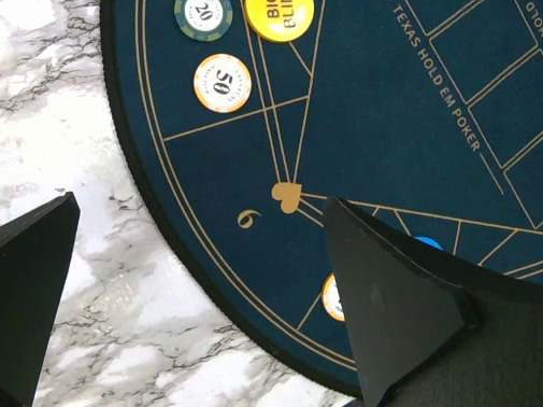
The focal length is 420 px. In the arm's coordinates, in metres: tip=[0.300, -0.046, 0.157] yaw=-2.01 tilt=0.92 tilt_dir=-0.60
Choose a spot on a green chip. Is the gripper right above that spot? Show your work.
Green chip: at (204, 13)
Where the gripper would land: (166, 188)
Error right in the image ≈ 0.025 m
Error up in the image ≈ 0.119 m
Image right, in the arm's axes = (cos(yaw), sin(yaw)) = (cos(-2.01), sin(-2.01)) = (-0.425, -0.905)
Image up, in the arm's axes = (-sin(yaw), cos(yaw)) = (0.905, -0.425)
Move = error right · image right + error up · image up = 0.025 · (-0.425, -0.905) + 0.119 · (0.905, -0.425) = (0.097, -0.073) m
New position = tip + move = (0.300, -0.046) + (0.097, -0.073) = (0.397, -0.119) m
Length of the move = √(0.097² + (-0.073)²) = 0.121 m
Lined up (within 0.02 m)? 0.121 ≥ 0.02, so no
